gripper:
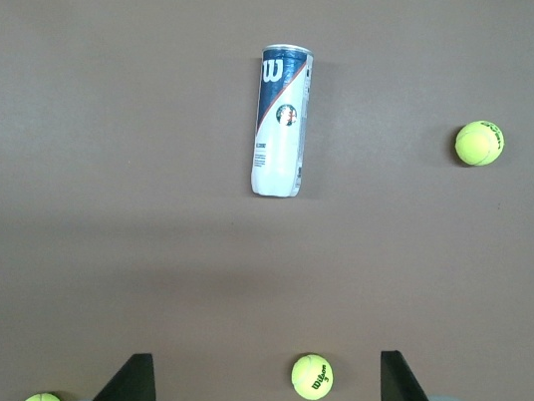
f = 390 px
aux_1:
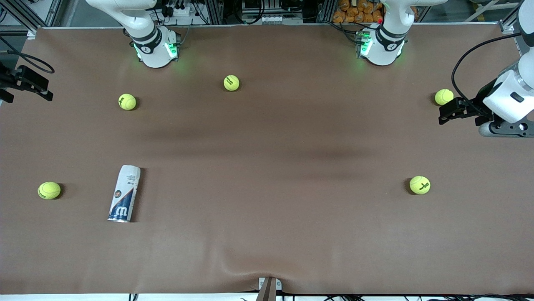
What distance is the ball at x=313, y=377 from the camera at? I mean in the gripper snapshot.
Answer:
around 0.607 m
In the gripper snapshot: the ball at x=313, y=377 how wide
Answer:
around 0.068 m
